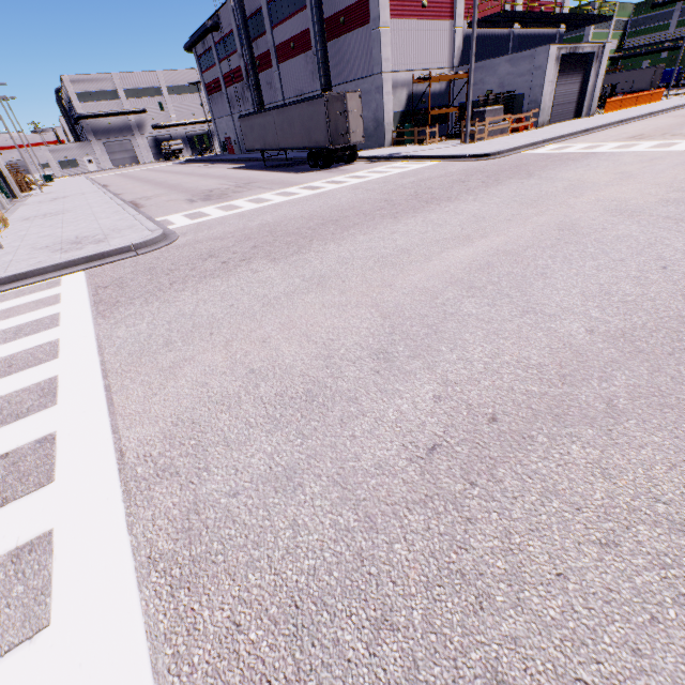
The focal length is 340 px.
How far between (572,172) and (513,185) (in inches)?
101

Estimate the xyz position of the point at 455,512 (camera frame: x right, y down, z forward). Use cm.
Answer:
(83, 125, 253)

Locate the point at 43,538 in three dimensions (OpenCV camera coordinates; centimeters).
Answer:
(-240, 158, 275)

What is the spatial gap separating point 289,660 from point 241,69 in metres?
54.3

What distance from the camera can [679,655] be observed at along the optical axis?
1768mm

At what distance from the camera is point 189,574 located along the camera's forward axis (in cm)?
239

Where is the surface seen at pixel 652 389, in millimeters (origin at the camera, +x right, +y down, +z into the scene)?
(2983, 448, 3297)

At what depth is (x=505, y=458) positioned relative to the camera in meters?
2.85

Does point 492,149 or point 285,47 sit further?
point 285,47

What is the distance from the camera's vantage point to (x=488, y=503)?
2.55 metres

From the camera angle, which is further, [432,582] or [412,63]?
[412,63]

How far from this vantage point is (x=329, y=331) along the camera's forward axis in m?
4.95

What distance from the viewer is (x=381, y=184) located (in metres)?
14.9

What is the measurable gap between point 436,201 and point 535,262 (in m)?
5.79

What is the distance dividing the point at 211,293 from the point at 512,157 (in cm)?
1702

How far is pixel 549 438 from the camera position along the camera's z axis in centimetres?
297

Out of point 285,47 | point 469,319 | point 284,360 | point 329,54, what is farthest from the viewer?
point 285,47

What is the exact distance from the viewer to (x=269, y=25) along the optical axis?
111ft

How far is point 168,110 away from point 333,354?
89.5m

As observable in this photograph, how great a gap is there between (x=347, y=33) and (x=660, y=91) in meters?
33.6

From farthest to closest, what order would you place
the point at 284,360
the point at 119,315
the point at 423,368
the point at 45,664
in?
the point at 119,315 > the point at 284,360 > the point at 423,368 > the point at 45,664

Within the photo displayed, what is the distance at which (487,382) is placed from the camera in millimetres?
3648

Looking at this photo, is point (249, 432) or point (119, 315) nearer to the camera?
point (249, 432)
